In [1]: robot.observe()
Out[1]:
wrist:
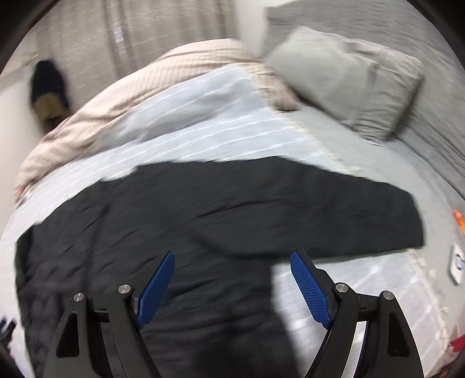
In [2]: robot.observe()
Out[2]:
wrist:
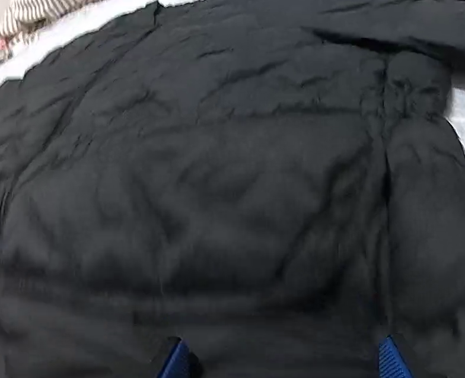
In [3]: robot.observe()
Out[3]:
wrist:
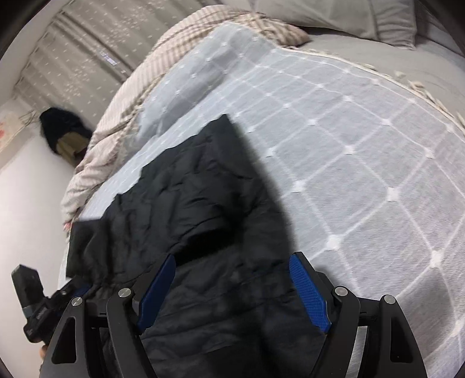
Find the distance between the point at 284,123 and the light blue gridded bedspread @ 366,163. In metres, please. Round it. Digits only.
0.13

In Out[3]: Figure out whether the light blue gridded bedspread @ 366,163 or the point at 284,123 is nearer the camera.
light blue gridded bedspread @ 366,163

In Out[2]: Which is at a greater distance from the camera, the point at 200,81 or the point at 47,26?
point at 47,26

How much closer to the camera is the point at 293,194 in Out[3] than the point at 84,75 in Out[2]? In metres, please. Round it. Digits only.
0.20

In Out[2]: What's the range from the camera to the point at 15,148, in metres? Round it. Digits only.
0.30

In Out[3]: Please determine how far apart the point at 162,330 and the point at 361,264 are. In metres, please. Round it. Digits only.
0.20

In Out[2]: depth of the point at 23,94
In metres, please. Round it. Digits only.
0.42

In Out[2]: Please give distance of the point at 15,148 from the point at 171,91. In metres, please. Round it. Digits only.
0.17

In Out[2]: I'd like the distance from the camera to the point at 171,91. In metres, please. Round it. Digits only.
0.24

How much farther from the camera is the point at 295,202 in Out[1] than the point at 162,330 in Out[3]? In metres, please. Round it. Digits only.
0.11

